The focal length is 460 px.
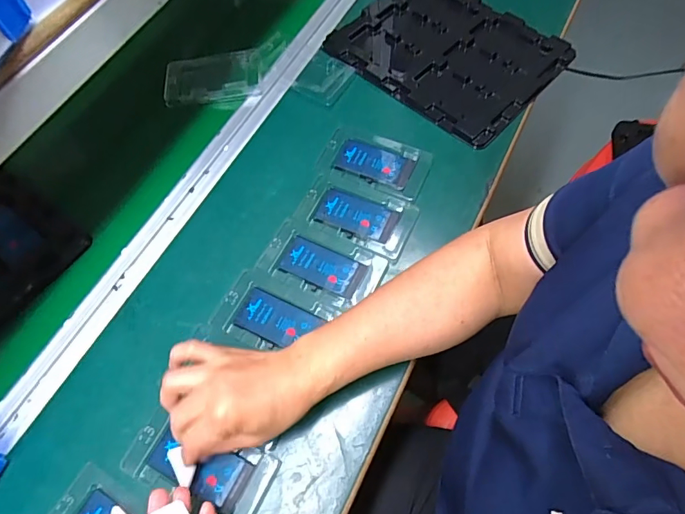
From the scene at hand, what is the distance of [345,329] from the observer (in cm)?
40.0

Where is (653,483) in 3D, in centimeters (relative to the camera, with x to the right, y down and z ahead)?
(11.9, 8.7, 17.4)

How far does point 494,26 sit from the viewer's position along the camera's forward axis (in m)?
0.632

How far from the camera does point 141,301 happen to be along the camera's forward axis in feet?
1.573

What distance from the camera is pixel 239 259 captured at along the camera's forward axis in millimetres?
492

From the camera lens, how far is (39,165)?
22.29 inches

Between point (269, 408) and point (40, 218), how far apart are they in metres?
0.365

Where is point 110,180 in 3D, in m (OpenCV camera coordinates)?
(-0.321, -0.106, 0.637)

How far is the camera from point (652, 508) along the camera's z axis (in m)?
0.168

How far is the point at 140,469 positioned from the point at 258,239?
0.799 ft

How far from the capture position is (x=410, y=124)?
569 mm

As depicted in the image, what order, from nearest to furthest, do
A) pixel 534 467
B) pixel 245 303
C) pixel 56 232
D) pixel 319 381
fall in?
pixel 534 467 < pixel 319 381 < pixel 245 303 < pixel 56 232

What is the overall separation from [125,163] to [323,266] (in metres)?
0.366

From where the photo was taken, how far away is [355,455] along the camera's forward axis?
1.347 feet

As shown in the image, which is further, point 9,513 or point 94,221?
point 94,221

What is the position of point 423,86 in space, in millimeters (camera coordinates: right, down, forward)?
(104, -219, 586)

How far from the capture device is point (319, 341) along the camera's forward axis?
0.395m

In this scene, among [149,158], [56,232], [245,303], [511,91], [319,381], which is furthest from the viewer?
[149,158]

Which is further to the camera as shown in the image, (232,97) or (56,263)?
(232,97)

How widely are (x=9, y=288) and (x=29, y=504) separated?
0.224 m

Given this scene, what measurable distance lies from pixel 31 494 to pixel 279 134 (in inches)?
17.61

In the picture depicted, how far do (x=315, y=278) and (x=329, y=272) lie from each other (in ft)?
0.053

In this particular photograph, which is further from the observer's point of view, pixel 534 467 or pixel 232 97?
pixel 232 97
